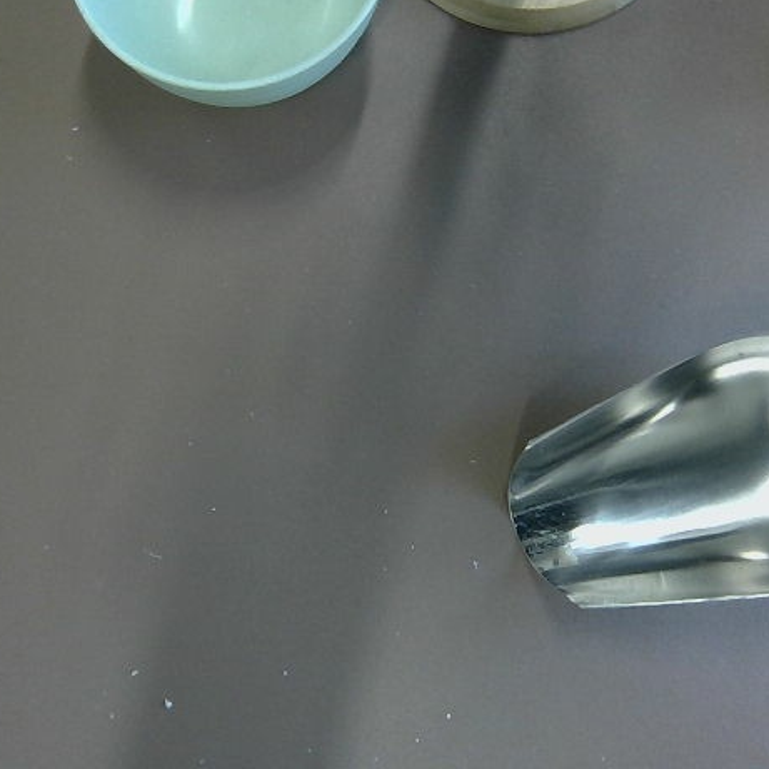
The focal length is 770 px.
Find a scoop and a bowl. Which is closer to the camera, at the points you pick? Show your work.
Scoop: pixel (698, 477), depth ≈ 30.6 cm
Bowl: pixel (224, 20), depth ≈ 35.9 cm
Comparison: 30.6 < 35.9
Answer: scoop
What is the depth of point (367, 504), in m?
0.33
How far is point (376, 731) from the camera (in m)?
0.32
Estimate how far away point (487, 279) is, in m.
0.34
